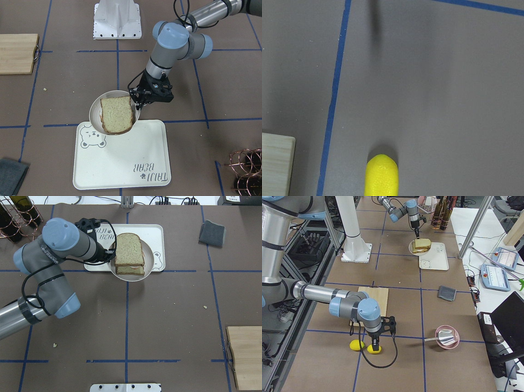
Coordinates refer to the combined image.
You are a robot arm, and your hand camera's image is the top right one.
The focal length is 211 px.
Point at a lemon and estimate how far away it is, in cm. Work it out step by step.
Location: (381, 183)
Endpoints: (364, 183), (398, 183)
Span in pixels = 398 − 364 = 34 px
Actual span ≈ 5.0 cm
Depth = focal length × actual span / span in pixels = 211 × 5.0 / 34 = 31.0 cm
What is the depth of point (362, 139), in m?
0.348
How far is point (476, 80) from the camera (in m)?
0.355
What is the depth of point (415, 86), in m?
0.352
